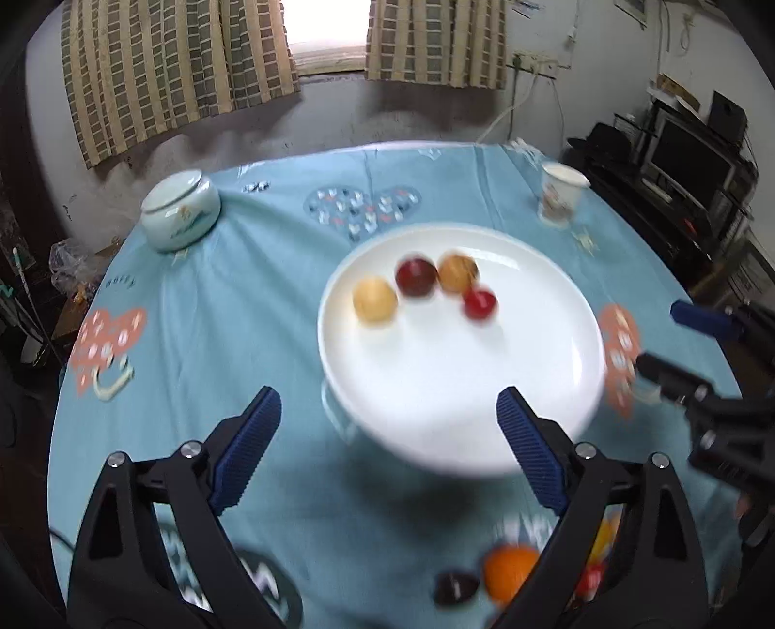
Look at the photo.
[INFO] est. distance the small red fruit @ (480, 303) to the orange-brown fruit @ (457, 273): 3.6 cm
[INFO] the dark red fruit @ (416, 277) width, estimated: 3.9 cm
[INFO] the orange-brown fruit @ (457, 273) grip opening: 3.9 cm
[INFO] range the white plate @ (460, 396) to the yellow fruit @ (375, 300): 10.6 cm
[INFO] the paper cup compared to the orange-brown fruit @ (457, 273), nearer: the orange-brown fruit
